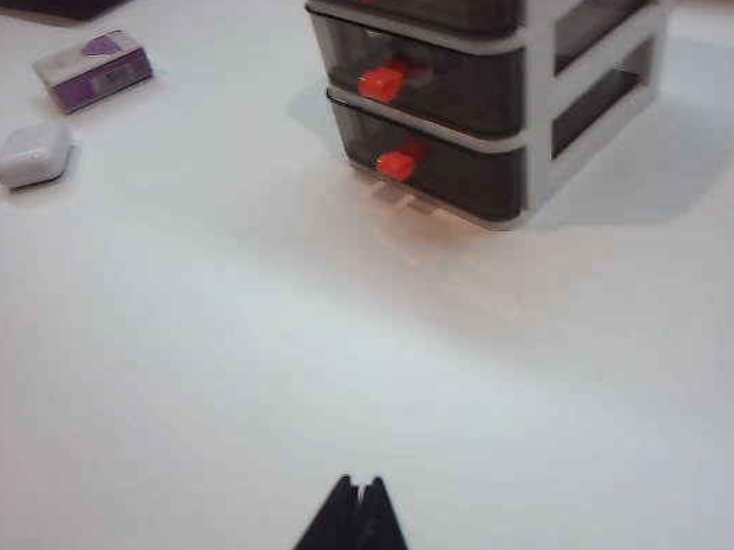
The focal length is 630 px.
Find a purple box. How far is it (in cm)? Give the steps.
Position in the image: (89, 72)
Edges: (49, 88), (141, 47)
Size in the image = √((141 − 49)² + (88 − 47)²) = 101 px
Actual size ≈ 7.5 cm
Distance = focal length × actual size ÷ size in the image = 630 × 7.5 ÷ 101 = 46.8 cm
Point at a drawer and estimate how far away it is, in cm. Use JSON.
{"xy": [467, 93], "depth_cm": 27.4}
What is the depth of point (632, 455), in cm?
23.2
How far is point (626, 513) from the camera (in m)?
0.217
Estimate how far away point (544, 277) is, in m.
0.300
